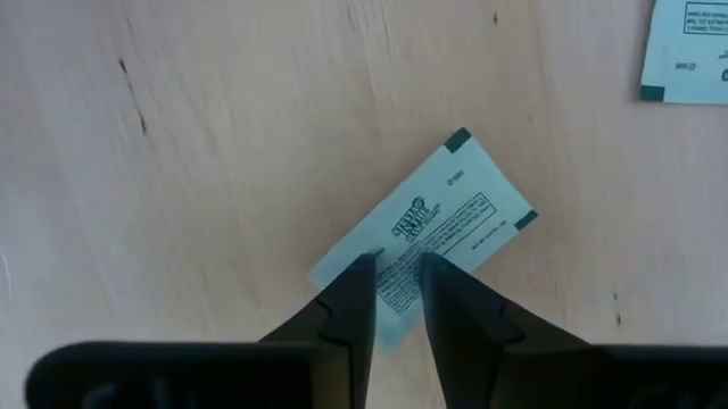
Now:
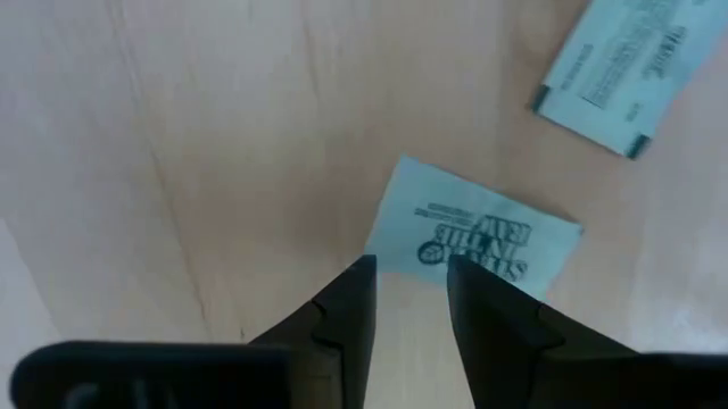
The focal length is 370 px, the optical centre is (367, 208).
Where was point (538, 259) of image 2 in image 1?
out of view
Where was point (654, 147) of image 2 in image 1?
out of view
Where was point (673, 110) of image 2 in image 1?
out of view
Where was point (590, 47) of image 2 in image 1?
out of view
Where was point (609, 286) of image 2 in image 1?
out of view
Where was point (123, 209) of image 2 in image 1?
out of view
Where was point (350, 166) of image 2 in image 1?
out of view
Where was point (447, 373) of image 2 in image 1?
out of view
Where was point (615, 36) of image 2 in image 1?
out of view
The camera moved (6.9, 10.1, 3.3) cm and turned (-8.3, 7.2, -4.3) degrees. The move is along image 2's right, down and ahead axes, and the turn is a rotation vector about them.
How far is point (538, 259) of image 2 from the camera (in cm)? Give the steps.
Match in image 1: out of view, so can't triangulate
Depth ≈ 11.6 cm
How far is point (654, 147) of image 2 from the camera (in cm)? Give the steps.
Match in image 1: out of view, so can't triangulate
Depth ≈ 10.6 cm
